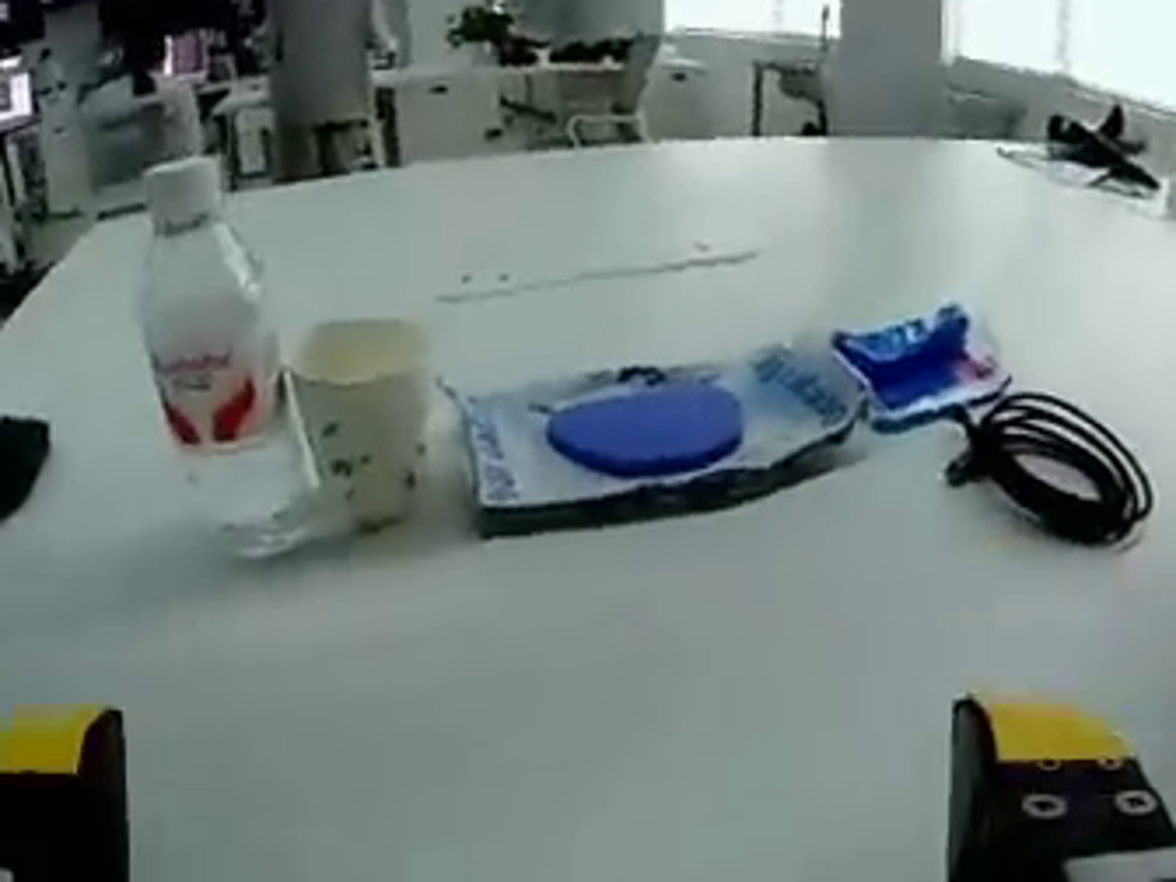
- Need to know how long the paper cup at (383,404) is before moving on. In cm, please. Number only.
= 9.8
